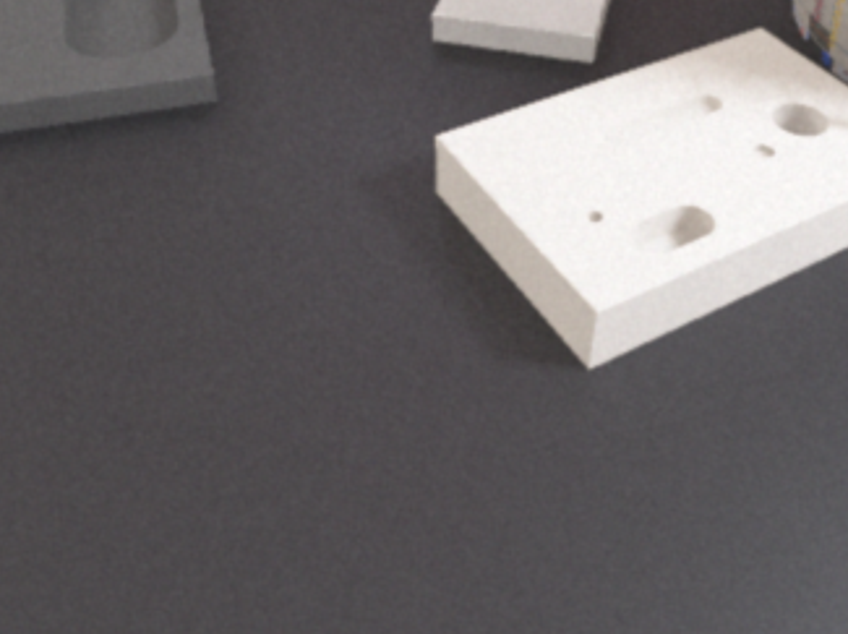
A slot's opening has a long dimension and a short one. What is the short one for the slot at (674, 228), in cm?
~1.4 centimetres

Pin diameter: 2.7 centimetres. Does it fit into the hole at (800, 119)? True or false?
false

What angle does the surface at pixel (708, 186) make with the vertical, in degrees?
~90 deg

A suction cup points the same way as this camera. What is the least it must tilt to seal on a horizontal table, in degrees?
~43 deg

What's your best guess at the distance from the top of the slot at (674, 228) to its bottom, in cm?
~1.0 centimetres

